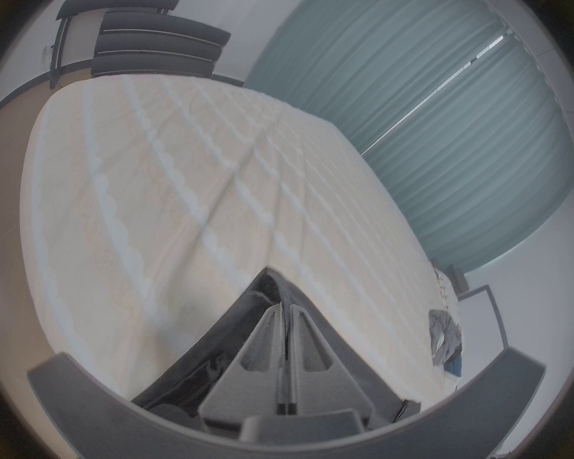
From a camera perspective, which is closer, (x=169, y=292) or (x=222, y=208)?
(x=169, y=292)

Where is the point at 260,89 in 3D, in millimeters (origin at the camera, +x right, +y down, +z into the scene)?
(-305, -1635, 1494)

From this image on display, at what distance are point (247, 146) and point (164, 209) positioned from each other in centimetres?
17.9

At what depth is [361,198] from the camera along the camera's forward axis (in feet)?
1.66

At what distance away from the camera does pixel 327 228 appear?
0.29 meters

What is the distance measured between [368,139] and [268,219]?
150.3cm

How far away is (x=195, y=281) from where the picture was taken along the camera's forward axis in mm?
124

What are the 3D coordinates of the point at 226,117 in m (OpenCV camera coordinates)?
(-0.118, -0.221, 0.265)

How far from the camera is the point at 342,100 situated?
3.866ft

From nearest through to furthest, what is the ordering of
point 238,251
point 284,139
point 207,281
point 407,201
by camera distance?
point 207,281 → point 238,251 → point 284,139 → point 407,201

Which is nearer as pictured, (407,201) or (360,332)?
(360,332)

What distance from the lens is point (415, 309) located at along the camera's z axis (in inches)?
16.14

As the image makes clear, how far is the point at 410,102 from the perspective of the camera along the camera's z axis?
0.89m

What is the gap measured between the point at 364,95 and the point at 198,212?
1652mm

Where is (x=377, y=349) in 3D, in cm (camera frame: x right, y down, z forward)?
(15.9, 21.1, 22.0)

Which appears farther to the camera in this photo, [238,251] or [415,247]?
[415,247]

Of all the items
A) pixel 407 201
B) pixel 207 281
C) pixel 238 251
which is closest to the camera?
pixel 207 281

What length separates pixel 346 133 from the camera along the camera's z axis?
1313 millimetres

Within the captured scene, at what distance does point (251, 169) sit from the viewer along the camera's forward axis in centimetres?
23.1

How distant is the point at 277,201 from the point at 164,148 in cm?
16.9

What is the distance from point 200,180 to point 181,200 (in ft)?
0.12

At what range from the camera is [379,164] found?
128.4 cm
